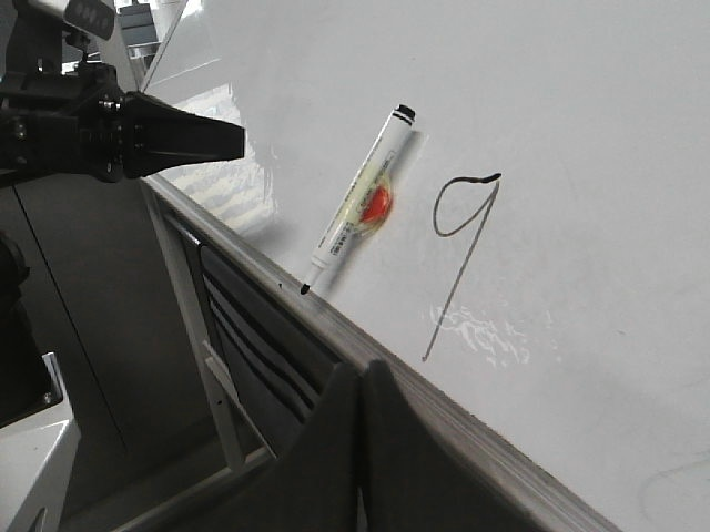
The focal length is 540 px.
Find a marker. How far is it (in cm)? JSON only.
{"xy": [395, 132], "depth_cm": 34.4}
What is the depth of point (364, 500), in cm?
9.1
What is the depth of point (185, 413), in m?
1.254
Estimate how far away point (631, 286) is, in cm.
23.5
